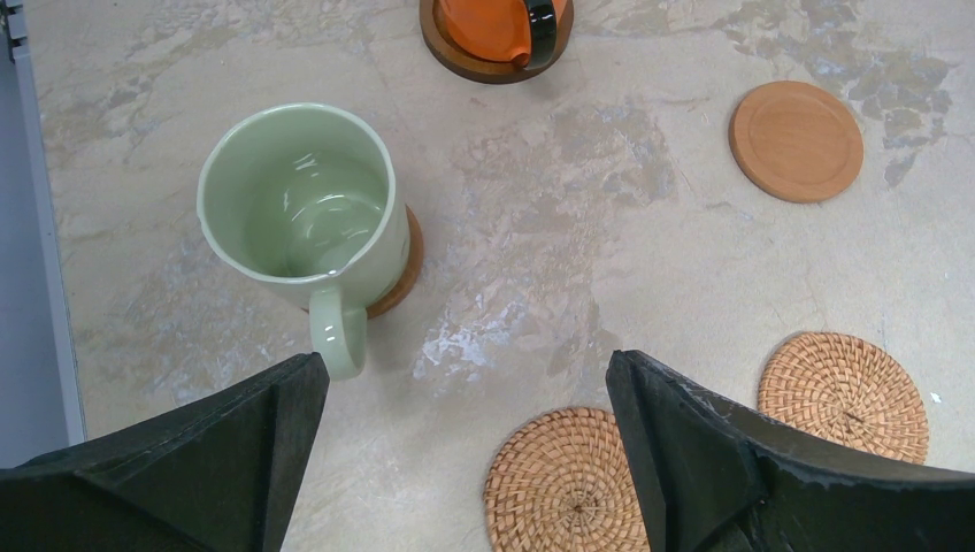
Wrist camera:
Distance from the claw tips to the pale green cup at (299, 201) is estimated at 0.18 meters.
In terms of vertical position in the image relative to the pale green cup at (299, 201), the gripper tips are further down.
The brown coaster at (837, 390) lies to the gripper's right.
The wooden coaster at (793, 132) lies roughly 0.31 meters from the fingertips.
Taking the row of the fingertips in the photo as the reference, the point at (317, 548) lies below it.
